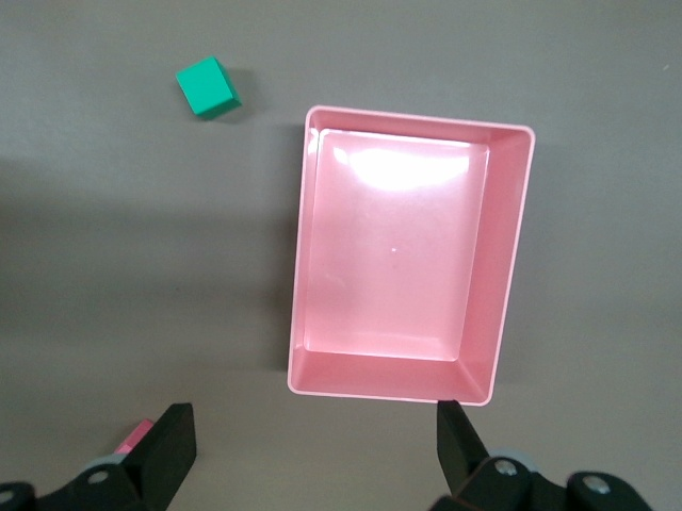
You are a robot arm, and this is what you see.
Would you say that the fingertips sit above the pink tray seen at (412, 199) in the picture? no
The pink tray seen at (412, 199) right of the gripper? yes
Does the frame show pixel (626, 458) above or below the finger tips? below
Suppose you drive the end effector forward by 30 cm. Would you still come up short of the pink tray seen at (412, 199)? yes
